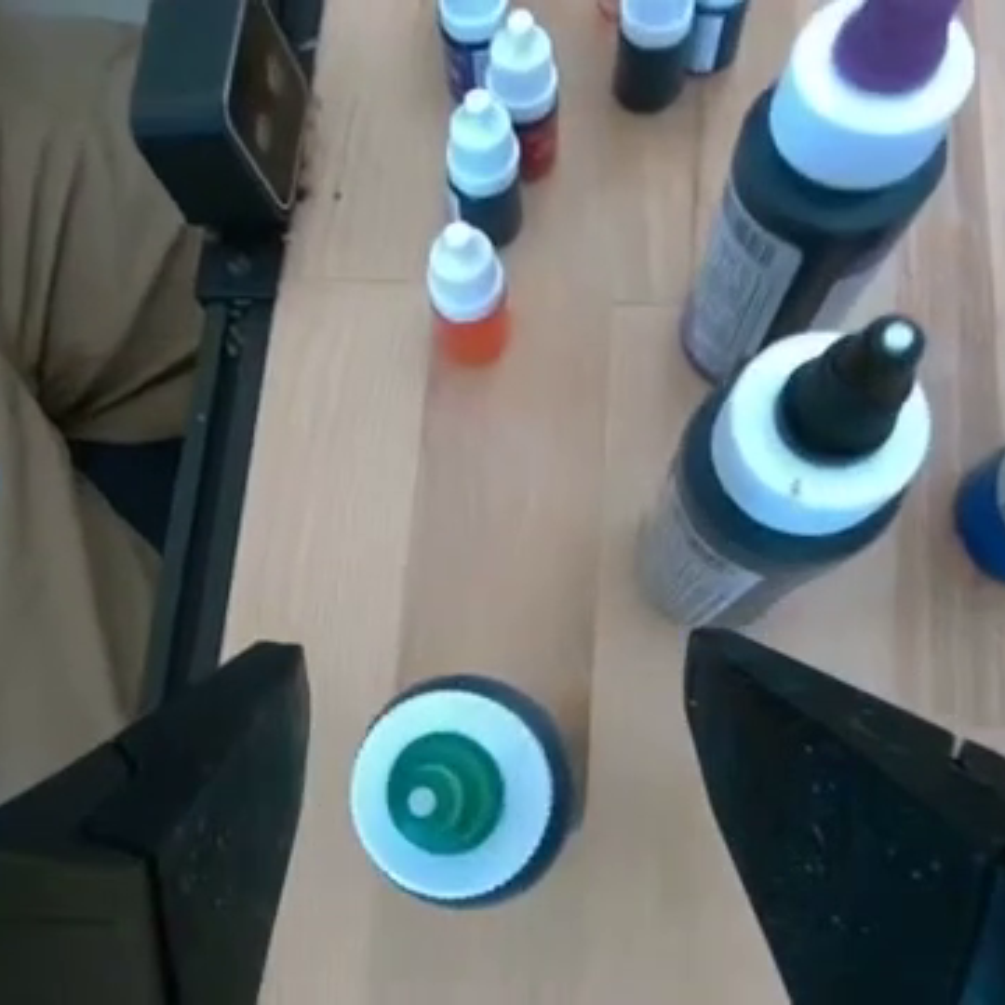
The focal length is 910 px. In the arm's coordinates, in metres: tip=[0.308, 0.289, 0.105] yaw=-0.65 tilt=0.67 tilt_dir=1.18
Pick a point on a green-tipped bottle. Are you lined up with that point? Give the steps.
Green-tipped bottle: pixel (462, 791)
Spot straight below the gripper: (551, 716)
Offset right in the picture ~ -0.008 m
Offset up in the picture ~ -0.015 m
Picture right, in the arm's axes = (cos(yaw), sin(yaw)) = (cos(-0.65), sin(-0.65)) = (0.796, -0.605)
Picture up, in the arm's axes = (-sin(yaw), cos(yaw)) = (0.605, 0.796)
Move = offset right * picture right + offset up * picture up = -0.008 * (0.796, -0.605) + (-0.015) * (0.605, 0.796) = (-0.015, -0.007) m
New position = tip + move = (0.308, 0.289) + (-0.015, -0.007) = (0.293, 0.282) m
Distance to move = sqrt((-0.015)**2 + (-0.007)**2) = 0.017 m
Lined up (within 0.02 m)? 0.017 < 0.02, so yes
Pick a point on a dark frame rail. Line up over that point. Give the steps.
Dark frame rail: pixel (216, 333)
Spot straight below the gripper: (551, 716)
Offset right in the picture ~ -0.088 m
Offset up in the picture ~ 0.103 m
Picture right, in the arm's axes = (cos(yaw), sin(yaw)) = (cos(-0.65), sin(-0.65)) = (0.796, -0.605)
Picture up, in the arm's axes = (-sin(yaw), cos(yaw)) = (0.605, 0.796)
Move = offset right * picture right + offset up * picture up = -0.088 * (0.796, -0.605) + 0.103 * (0.605, 0.796) = (-0.008, 0.135) m
New position = tip + move = (0.308, 0.289) + (-0.008, 0.135) = (0.300, 0.424) m
Distance to move = sqrt((-0.008)**2 + 0.135**2) = 0.135 m
Lined up before the move (within 0.02 m)? 0.135 >= 0.02, so no
